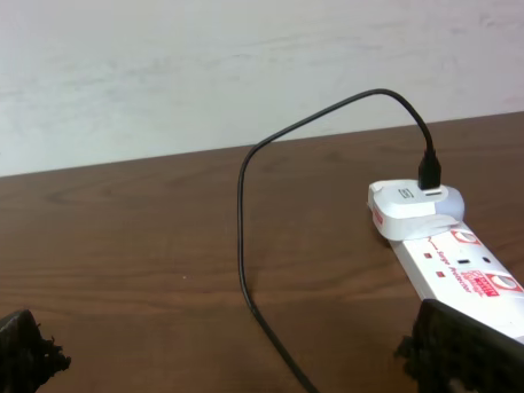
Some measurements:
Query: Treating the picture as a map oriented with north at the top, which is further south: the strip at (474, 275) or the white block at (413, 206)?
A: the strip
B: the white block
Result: A: the strip
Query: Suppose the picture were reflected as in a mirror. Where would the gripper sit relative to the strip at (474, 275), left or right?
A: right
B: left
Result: A: right
